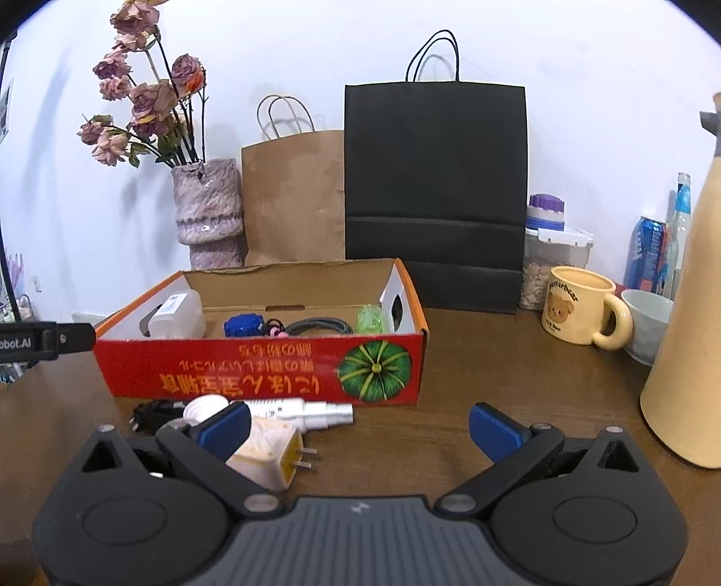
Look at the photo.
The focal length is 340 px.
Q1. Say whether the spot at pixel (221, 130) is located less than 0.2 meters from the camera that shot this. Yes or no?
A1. no

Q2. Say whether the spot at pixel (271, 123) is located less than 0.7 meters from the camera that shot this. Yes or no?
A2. yes

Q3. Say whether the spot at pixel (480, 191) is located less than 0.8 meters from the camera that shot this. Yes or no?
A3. yes

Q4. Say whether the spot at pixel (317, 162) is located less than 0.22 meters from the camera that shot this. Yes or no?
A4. no

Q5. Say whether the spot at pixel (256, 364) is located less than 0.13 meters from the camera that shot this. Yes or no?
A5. no

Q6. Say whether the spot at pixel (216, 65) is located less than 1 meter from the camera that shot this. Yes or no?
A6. yes

